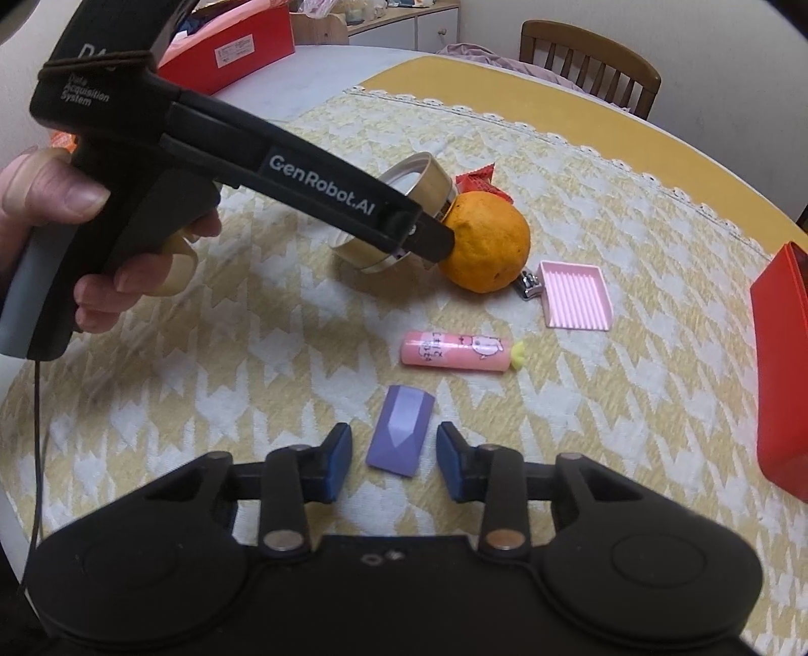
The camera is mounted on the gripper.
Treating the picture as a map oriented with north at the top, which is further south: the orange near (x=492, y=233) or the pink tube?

the pink tube

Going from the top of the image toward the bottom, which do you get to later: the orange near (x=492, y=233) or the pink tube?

the pink tube

